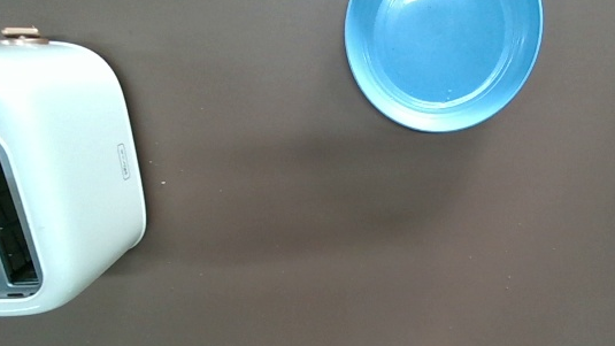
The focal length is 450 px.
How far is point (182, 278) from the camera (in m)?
0.558
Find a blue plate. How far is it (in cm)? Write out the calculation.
Pixel: (443, 23)
Opposite edges: (345, 30), (542, 30)
Size in the image = 542 − 345 = 197 px
Physical size ≈ 19.7 cm
Distance from the camera = focal length × physical size ÷ size in the image = 450 × 19.7 ÷ 197 = 45.0 cm
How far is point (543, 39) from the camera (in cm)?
47.1
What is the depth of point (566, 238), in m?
0.557
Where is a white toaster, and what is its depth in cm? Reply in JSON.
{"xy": [67, 207], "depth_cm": 36.9}
